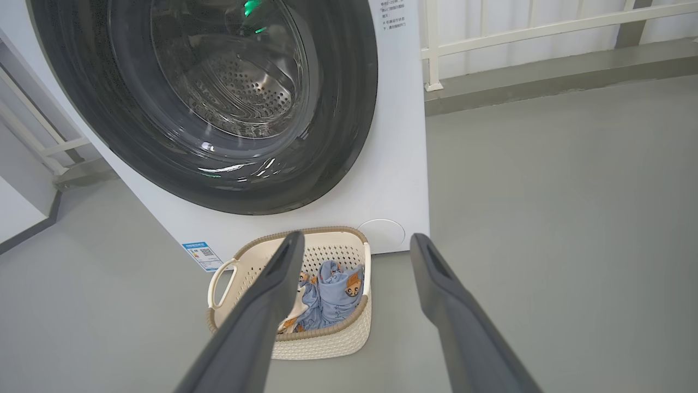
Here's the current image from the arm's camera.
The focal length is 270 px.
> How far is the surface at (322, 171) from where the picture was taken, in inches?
Around 16.9 inches.
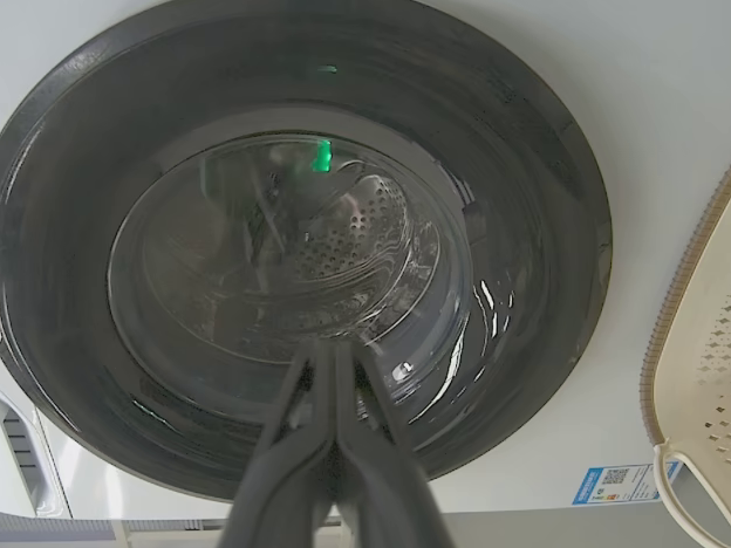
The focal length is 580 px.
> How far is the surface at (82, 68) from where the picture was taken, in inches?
Around 12.4 inches.
